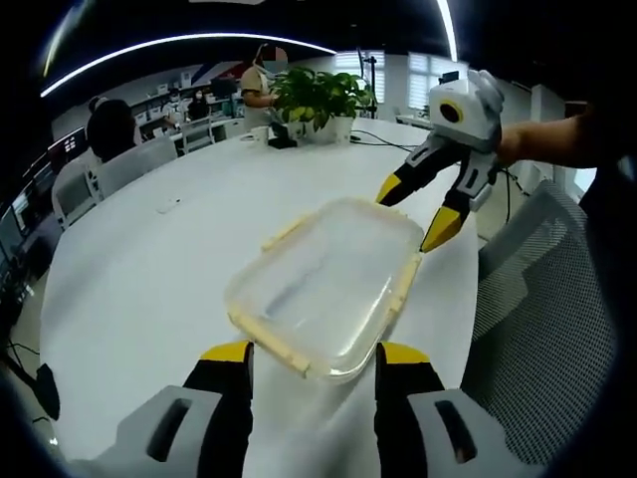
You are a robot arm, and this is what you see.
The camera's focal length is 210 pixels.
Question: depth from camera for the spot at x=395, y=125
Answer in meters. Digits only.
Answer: 1.32

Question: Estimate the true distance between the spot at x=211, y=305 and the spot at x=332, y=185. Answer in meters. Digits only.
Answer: 0.33

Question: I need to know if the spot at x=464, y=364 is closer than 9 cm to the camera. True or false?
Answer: False.

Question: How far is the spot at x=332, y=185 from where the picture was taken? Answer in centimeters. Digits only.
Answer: 43

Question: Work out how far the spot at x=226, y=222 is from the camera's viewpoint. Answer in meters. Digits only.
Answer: 0.33

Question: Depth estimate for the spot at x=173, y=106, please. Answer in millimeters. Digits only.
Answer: 3017

